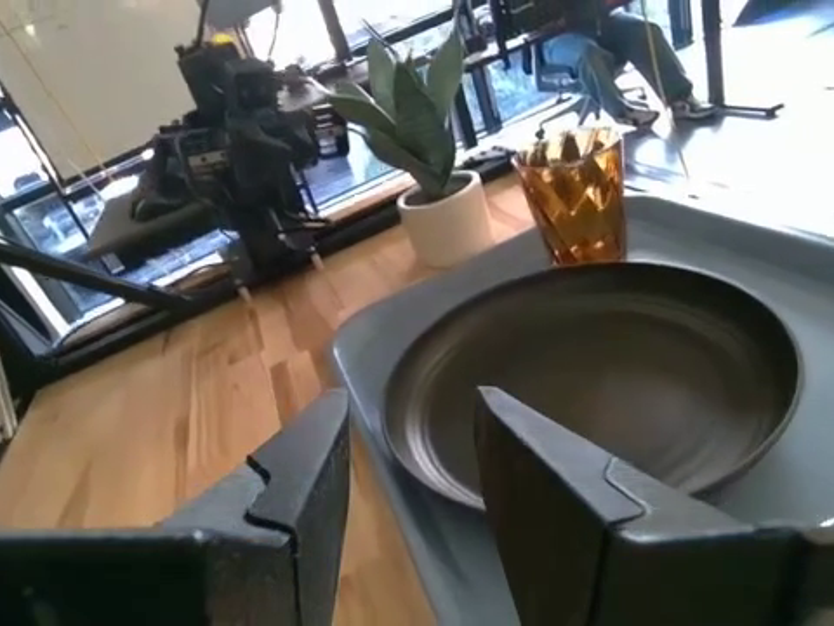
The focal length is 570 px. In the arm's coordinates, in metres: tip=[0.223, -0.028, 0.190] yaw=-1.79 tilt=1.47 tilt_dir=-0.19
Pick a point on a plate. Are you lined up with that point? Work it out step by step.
Plate: at (600, 392)
Where the gripper would land if it went straight down: below the image
Error right in the image ≈ 0.086 m
Error up in the image ≈ 0.224 m
Image right, in the arm's axes = (cos(yaw), sin(yaw)) = (cos(-1.79), sin(-1.79)) = (-0.217, -0.976)
Image up, in the arm's axes = (-sin(yaw), cos(yaw)) = (0.976, -0.217)
Move = error right * image right + error up * image up = 0.086 * (-0.217, -0.976) + 0.224 * (0.976, -0.217) = (0.200, -0.133) m
Target = tip + move = (0.223, -0.028) + (0.200, -0.133) = (0.423, -0.161) m
Length of the move = sqrt(0.200^2 + (-0.133)^2) = 0.240 m
Lined up (within 0.02 m)? 0.240 >= 0.02, so no
